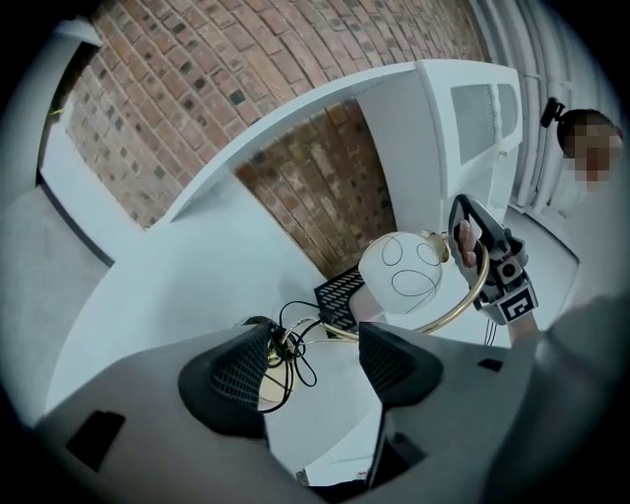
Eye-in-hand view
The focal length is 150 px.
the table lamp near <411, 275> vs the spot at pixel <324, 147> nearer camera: The table lamp near <411, 275>
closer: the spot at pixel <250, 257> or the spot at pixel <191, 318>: The spot at pixel <191, 318>
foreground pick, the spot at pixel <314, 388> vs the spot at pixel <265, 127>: The spot at pixel <265, 127>
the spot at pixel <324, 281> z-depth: 733 millimeters
